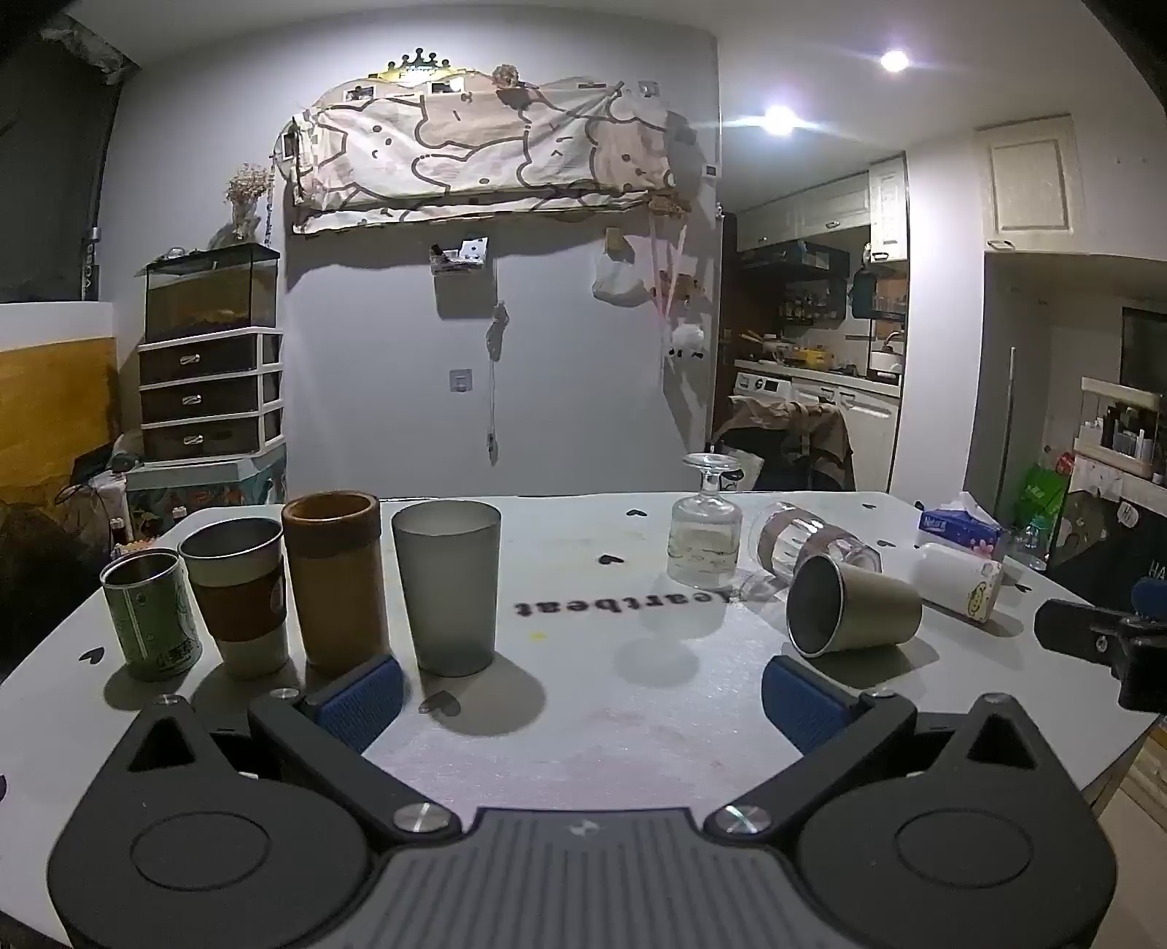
Passing an item from the spot of the frosted grey tumbler at (447, 542) to the spot of the metal cup at (144, 588), which image direction does it move: right or left?
Answer: left
If you nudge a selection box from the frosted grey tumbler at (447, 542) to the metal cup at (144, 588) on this image using arrow keys, do you press left or right?
Answer: left
